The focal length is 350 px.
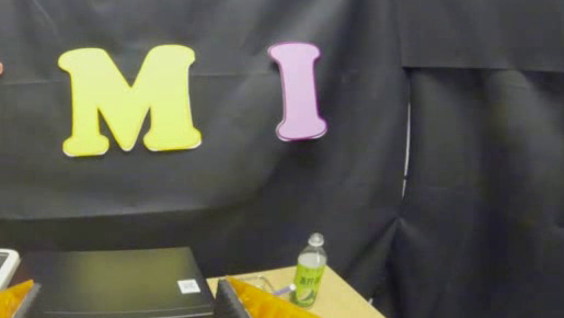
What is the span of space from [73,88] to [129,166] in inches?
10.34

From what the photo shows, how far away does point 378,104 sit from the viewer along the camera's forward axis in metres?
1.06

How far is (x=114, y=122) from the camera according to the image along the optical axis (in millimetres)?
773

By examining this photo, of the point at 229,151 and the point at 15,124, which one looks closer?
the point at 15,124

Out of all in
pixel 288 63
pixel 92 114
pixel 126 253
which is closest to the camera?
pixel 126 253

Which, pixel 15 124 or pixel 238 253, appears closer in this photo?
pixel 15 124

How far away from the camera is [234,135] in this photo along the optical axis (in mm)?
909

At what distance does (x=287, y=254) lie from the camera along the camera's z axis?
1034mm

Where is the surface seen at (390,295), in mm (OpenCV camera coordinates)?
(455, 547, 1171)

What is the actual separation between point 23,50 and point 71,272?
0.63 meters

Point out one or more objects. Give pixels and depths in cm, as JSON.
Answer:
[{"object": "bottle", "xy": [309, 273], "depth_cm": 67.8}, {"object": "oven", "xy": [117, 314], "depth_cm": 39.6}]

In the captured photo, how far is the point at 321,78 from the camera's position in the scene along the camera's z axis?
974mm

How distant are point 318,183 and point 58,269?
0.74 m

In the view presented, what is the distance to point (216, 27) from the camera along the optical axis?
86.6cm

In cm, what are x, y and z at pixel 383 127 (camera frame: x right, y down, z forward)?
(32.9, -10.3, 107.1)

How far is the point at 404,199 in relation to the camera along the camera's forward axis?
3.765ft

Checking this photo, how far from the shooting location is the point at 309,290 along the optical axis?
0.69 metres

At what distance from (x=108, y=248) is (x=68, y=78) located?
504mm
